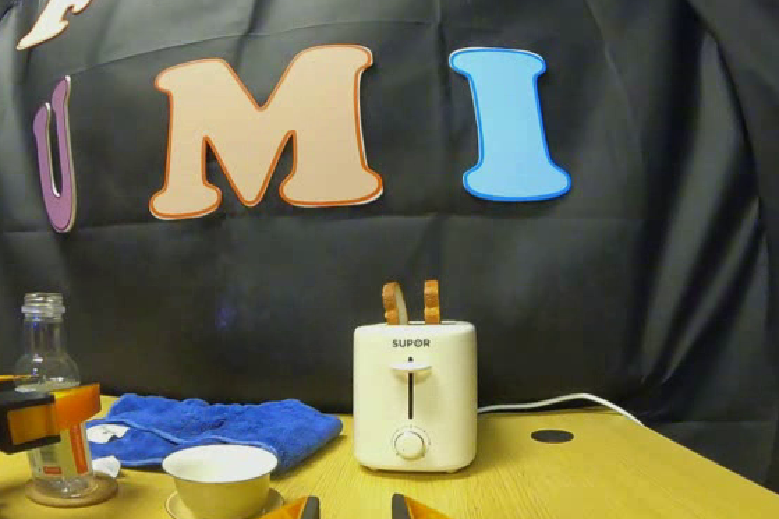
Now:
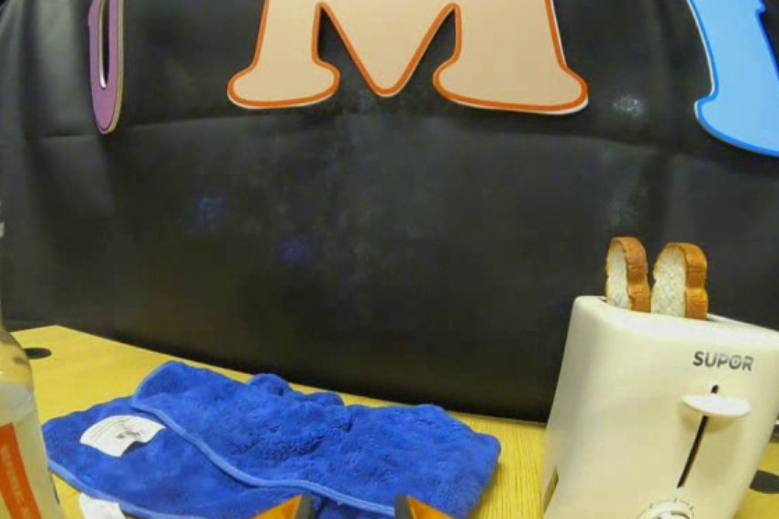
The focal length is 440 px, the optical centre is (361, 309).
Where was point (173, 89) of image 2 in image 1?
[109, 199]
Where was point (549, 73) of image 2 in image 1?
[355, 174]
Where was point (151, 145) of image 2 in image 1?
[96, 242]
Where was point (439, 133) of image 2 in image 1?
[287, 227]
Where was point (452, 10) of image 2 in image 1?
[291, 135]
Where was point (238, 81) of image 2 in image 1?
[156, 200]
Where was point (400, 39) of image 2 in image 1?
[257, 163]
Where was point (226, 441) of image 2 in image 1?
[169, 426]
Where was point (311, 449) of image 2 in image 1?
[219, 425]
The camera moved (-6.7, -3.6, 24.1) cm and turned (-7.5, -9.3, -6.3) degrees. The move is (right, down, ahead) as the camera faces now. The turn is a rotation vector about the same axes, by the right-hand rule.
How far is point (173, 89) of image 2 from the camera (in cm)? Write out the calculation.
In image 1: (109, 199)
Lens distortion: too large to triangulate
Depth ≈ 46.4 cm
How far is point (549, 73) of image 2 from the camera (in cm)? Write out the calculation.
In image 1: (355, 174)
Lens distortion: too large to triangulate
Depth ≈ 35.2 cm
